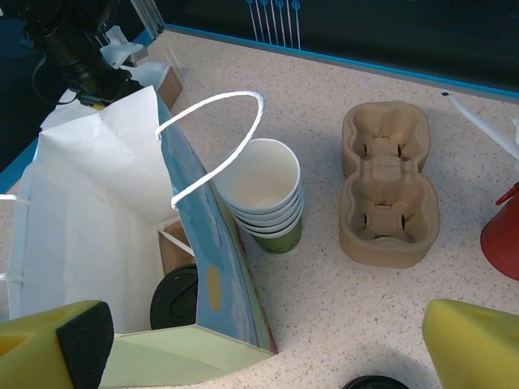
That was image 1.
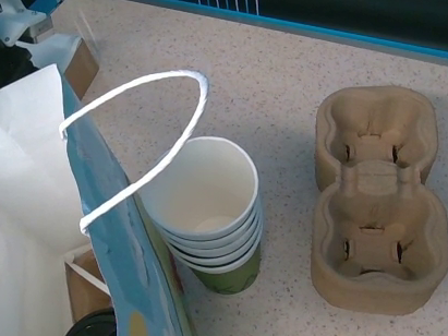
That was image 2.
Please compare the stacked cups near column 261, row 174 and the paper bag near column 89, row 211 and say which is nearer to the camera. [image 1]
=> paper bag
